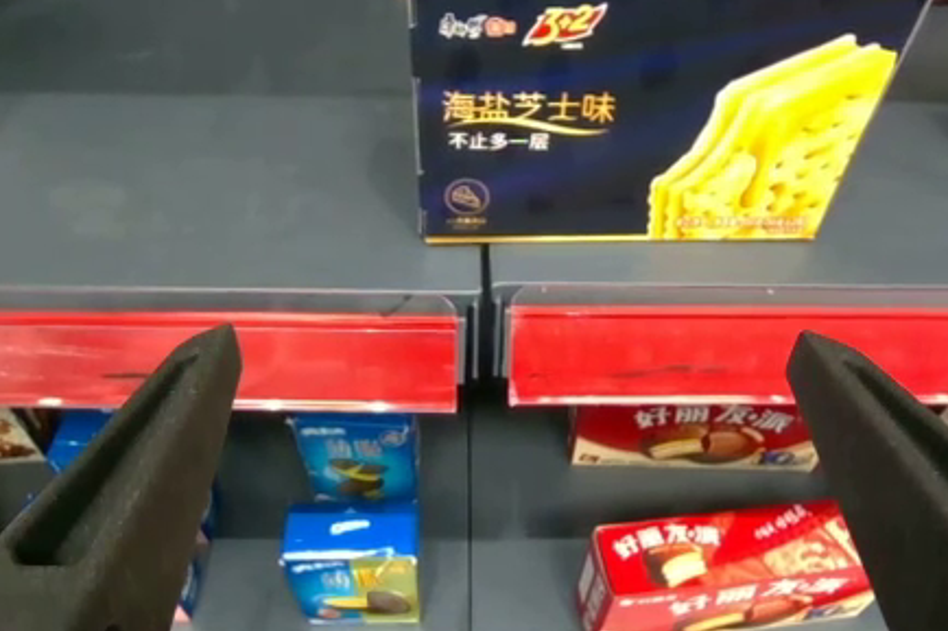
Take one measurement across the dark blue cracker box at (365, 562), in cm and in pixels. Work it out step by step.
Real size ≈ 9.8 cm
Edges: (280, 564), (416, 561)
Size in the image = √((416 − 280)² + (564 − 561)²) = 136 px
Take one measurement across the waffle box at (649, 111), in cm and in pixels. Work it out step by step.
Real size ≈ 15.3 cm
Edges: (418, 111), (874, 111)
Size in the image = 874 − 418 = 456 px
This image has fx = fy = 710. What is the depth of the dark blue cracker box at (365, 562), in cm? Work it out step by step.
Distance = focal length × real size / size in the image = 710 × 9.8 / 136 = 51.2 cm
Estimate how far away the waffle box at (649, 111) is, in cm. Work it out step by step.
Distance = focal length × real size / size in the image = 710 × 15.3 / 456 = 23.8 cm
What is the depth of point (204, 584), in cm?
62.4
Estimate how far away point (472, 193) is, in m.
0.264
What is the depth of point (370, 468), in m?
0.607
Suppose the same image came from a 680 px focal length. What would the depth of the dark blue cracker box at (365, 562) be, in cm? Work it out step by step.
Distance = focal length × real size / size in the image = 680 × 9.8 / 136 = 49.0 cm
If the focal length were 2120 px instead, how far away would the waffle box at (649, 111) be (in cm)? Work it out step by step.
Distance = focal length × real size / size in the image = 2120 × 15.3 / 456 = 71.1 cm
